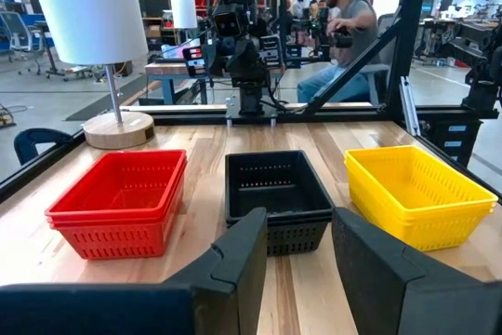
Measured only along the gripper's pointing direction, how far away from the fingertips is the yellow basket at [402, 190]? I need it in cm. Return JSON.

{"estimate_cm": 33.5}

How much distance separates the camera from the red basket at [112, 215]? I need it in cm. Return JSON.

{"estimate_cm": 30.5}

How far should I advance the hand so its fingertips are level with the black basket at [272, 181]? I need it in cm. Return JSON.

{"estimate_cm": 34.7}

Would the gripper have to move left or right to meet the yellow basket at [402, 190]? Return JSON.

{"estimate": "right"}

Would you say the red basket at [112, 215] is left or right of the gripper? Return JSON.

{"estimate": "left"}

